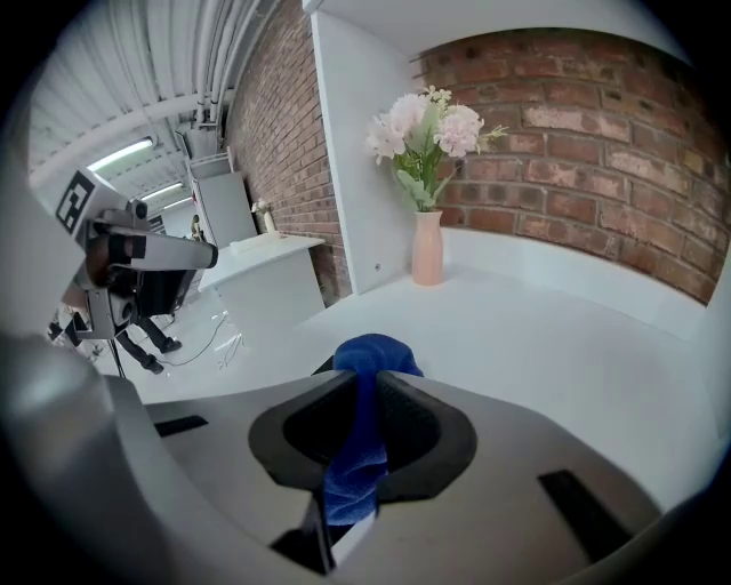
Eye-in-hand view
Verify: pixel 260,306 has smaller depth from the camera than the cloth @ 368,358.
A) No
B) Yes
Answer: A
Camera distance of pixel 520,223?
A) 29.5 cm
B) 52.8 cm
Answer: A
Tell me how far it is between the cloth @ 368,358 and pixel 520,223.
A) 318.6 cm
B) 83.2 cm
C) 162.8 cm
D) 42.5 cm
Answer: D
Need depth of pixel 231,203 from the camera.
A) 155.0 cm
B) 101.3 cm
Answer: A
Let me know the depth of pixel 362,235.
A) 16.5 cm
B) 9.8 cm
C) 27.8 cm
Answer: C
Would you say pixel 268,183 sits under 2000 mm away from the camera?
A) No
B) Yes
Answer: B
